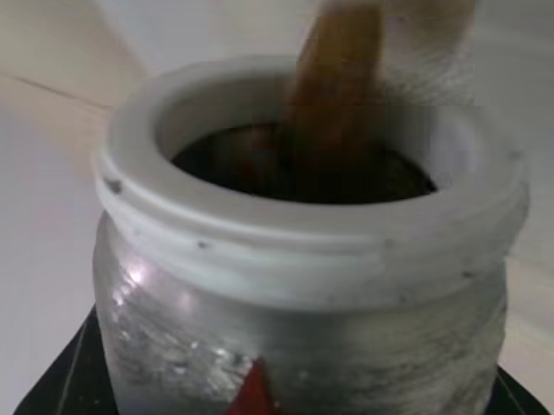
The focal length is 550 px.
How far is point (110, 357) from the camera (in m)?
0.062
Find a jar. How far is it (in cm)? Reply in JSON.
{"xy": [366, 309], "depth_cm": 5.3}
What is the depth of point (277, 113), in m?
0.067
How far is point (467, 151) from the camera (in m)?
0.059
